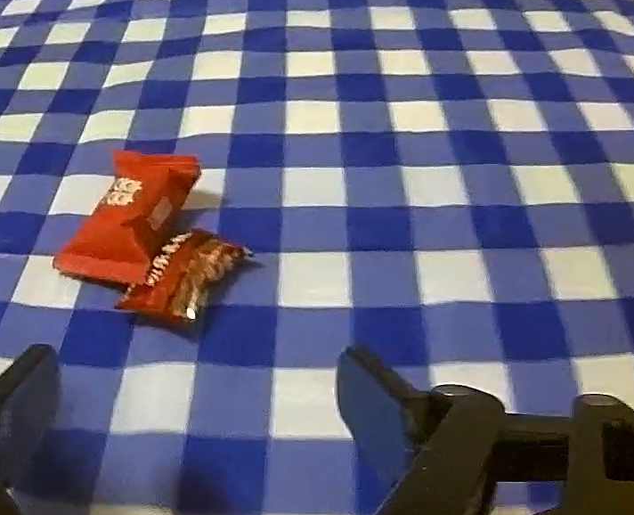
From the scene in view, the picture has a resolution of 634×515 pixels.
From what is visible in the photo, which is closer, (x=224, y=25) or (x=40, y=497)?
(x=40, y=497)

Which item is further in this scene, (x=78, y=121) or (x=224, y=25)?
(x=224, y=25)

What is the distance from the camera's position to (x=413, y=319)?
0.25 metres

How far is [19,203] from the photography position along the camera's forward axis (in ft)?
0.96

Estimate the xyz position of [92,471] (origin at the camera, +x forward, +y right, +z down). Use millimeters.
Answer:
(200, -70, 71)

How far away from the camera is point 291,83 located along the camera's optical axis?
0.36 meters

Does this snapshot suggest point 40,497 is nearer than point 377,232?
Yes

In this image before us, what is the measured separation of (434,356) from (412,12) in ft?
0.88

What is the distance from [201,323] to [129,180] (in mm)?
68

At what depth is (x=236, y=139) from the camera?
32.3cm

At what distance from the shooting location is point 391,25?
406 mm

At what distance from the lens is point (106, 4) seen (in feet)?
1.43

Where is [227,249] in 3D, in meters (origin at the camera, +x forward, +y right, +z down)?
(0.254, -0.034, -0.003)

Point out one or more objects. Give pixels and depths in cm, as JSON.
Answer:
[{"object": "larger red packet", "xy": [128, 217], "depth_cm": 25.3}, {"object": "smaller shiny red candy", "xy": [186, 273], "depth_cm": 24.5}]

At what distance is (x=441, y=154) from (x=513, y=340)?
11.1 centimetres

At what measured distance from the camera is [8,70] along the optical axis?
1.237 ft

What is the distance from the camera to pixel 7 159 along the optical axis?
1.030ft

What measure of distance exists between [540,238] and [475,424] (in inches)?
7.94
